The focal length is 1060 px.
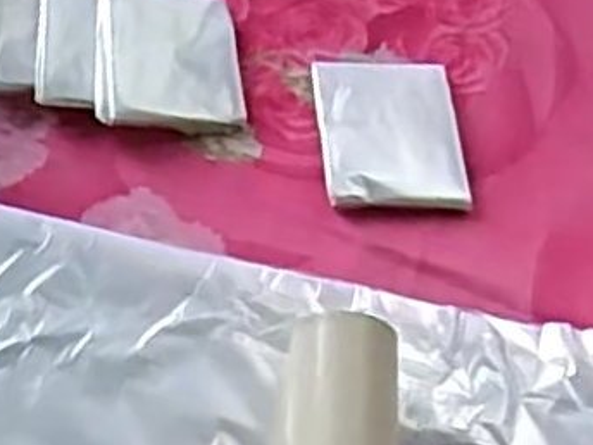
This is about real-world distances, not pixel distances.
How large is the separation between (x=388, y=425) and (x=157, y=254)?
0.12 metres

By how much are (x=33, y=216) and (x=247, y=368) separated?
0.367 feet

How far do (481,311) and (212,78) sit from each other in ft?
0.53

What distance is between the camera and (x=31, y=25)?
1.601 ft

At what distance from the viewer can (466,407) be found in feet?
1.35

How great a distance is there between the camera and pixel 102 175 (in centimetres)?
46.4

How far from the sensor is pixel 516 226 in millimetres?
472

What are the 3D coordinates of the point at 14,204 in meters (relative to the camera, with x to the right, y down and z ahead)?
(-0.121, -0.008, 0.446)

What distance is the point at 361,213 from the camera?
1.531ft

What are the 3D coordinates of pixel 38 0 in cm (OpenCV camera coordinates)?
(-12.4, -10.6, 49.5)

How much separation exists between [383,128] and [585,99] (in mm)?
104

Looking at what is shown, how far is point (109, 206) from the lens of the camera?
454 millimetres

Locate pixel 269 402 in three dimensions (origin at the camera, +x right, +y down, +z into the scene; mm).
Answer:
(-11, 67, 402)

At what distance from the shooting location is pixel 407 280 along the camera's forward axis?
0.45 metres

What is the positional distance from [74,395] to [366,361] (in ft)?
0.36

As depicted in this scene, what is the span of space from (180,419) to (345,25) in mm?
231

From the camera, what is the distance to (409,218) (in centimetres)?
46.9

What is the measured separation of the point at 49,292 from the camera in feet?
1.38
